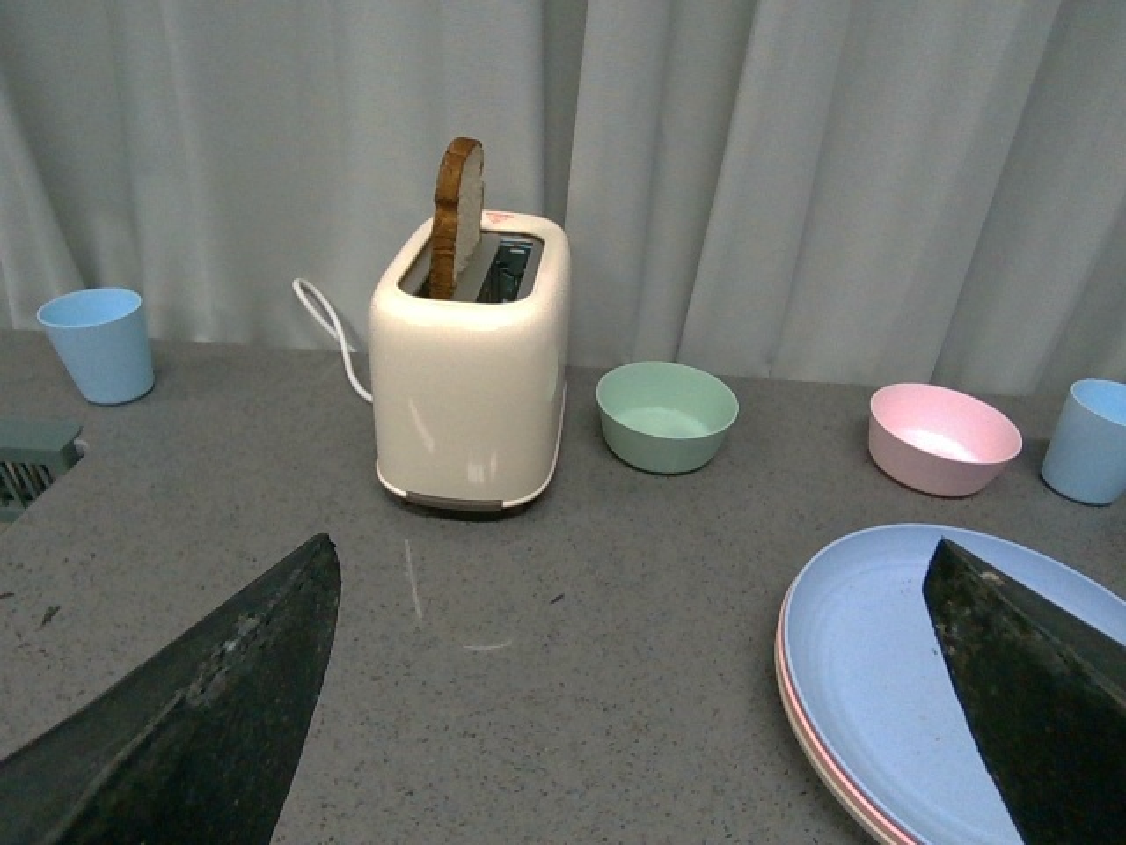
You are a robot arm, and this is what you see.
- In the image, does the green bowl located at (x=665, y=412) appear up or down from the blue plate located at (x=873, y=690)?
- Up
- Is the green bowl located at (x=665, y=412) narrow enough to fit between gripper fingers that open to 5 centimeters?
- No
- hey, in this photo is the green bowl located at (x=665, y=412) on the left or right side of the blue plate located at (x=873, y=690)?
- Left
- Is the blue plate located at (x=873, y=690) at a larger or smaller distance from the camera than the green bowl located at (x=665, y=412)? Say farther or closer.
- Closer
